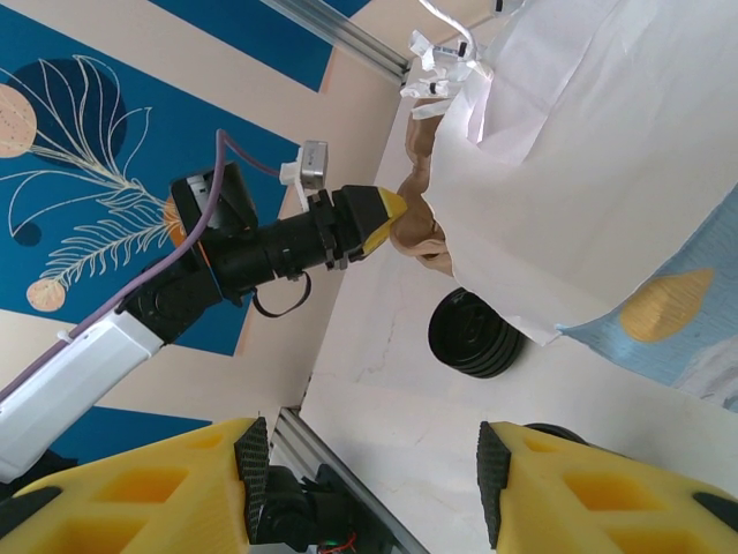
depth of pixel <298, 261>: 0.44 m
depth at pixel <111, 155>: 0.70 m
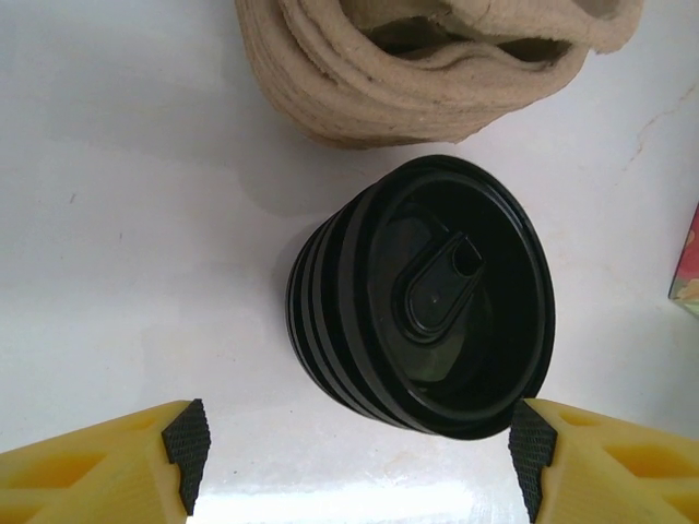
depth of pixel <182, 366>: 0.17 m
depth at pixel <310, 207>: 0.19 m
